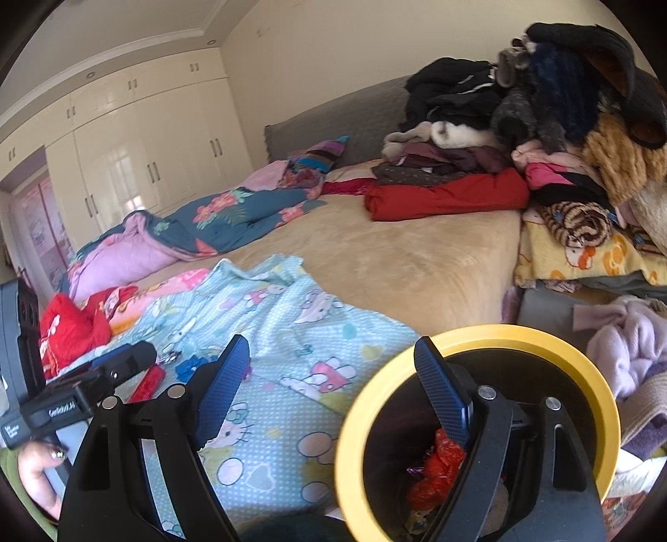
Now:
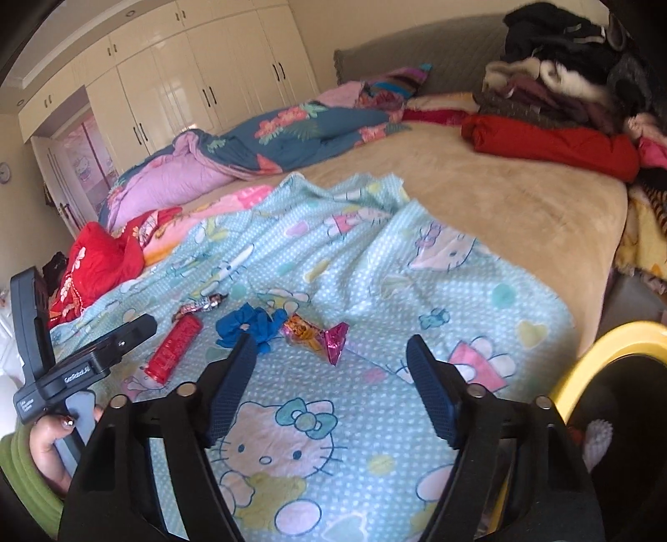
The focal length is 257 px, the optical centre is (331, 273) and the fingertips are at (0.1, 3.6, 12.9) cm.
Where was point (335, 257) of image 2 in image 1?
[250, 321]
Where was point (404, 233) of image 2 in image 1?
[294, 300]
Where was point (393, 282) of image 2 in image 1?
[283, 333]
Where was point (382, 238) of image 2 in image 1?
[278, 306]
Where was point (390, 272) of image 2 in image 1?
[282, 327]
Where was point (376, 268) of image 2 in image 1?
[274, 325]
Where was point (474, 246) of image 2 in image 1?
[333, 303]
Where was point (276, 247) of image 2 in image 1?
[212, 318]
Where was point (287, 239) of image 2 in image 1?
[219, 312]
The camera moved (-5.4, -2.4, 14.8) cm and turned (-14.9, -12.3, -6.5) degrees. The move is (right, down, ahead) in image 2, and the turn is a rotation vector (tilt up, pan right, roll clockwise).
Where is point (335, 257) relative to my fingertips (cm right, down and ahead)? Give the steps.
Match in image 1: (250, 321)
Lens distortion: too large to triangulate
Depth by eye ≈ 30.7 cm
Right of the camera = (x - centre x) · depth / focal length = (335 - 331) · 30.7 / 257 = 0.5 cm
Down from the camera = (y - centre y) · depth / focal length = (257 - 273) · 30.7 / 257 = -1.9 cm
From the fingertips = (right, down, depth) - fingertips = (0.5, -1.9, 30.7) - (0.1, 3.6, 12.9) = (0.4, -5.5, 17.8) cm
Would the fingertips close on that exact spot? no
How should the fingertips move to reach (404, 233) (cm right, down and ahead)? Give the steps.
Match in image 1: (294, 300)
Lens distortion: too large to triangulate
Depth by eye ≈ 29.2 cm
Right of the camera ≈ 8.6 cm
Down from the camera ≈ -4.8 cm
From the fingertips = (right, down, depth) - fingertips = (8.6, -4.8, 29.2) - (0.1, 3.6, 12.9) = (8.5, -8.4, 16.3) cm
Would the fingertips close on that exact spot? no
